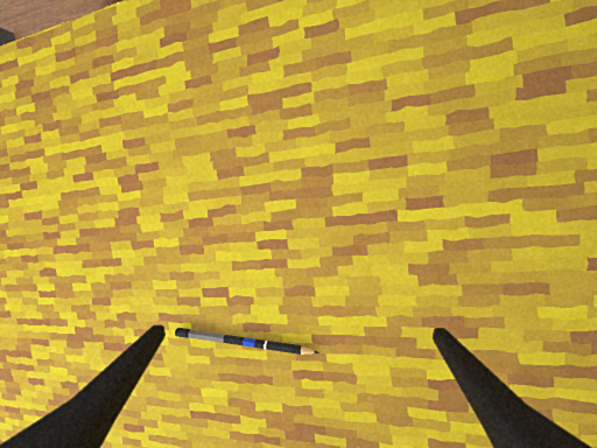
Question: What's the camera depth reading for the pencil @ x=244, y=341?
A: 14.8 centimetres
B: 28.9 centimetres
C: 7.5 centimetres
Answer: B

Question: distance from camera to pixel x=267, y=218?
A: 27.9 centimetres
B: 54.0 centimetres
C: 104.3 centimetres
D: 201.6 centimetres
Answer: A

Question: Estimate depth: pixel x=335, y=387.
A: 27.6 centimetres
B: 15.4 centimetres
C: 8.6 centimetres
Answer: A

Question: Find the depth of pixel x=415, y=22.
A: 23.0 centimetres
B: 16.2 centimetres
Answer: A

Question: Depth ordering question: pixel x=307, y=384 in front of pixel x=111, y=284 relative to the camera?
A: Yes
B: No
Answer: A

